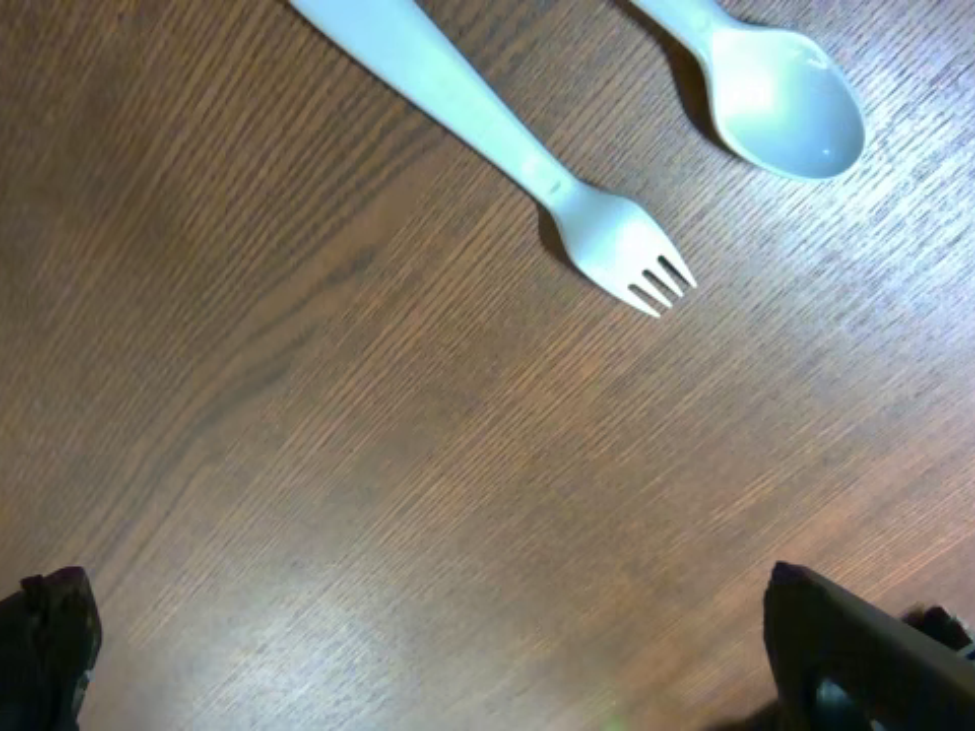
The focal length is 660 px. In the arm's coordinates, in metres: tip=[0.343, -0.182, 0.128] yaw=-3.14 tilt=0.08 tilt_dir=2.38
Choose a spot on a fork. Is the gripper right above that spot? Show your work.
Fork: at (386, 33)
Where the gripper would land: (393, 276)
Error right in the image ~ -0.001 m
Error up in the image ~ 0.071 m
Image right, in the arm's axes = (cos(yaw), sin(yaw)) = (cos(-3.14), sin(-3.14)) = (-1.000, -0.002)
Image up, in the arm's axes = (-sin(yaw), cos(yaw)) = (0.002, -1.000)
Move = error right * image right + error up * image up = -0.001 * (-1.000, -0.002) + 0.071 * (0.002, -1.000) = (0.001, -0.071) m
New position = tip + move = (0.343, -0.182) + (0.001, -0.071) = (0.344, -0.253) m
Distance to move = sqrt(0.001**2 + (-0.071)**2) = 0.071 m
Lined up (within 0.02 m)? 0.071 >= 0.02, so no
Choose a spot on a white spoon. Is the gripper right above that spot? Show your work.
White spoon: at (783, 102)
Where the gripper would land: (393, 276)
Error right in the image ~ 0.111 m
Error up in the image ~ 0.054 m
Image right, in the arm's axes = (cos(yaw), sin(yaw)) = (cos(-3.14), sin(-3.14)) = (-1.000, -0.002)
Image up, in the arm's axes = (-sin(yaw), cos(yaw)) = (0.002, -1.000)
Move = error right * image right + error up * image up = 0.111 * (-1.000, -0.002) + 0.054 * (0.002, -1.000) = (-0.111, -0.054) m
New position = tip + move = (0.343, -0.182) + (-0.111, -0.054) = (0.232, -0.236) m
Distance to move = sqrt((-0.111)**2 + (-0.054)**2) = 0.123 m
Lined up (within 0.02 m)? 0.123 >= 0.02, so no
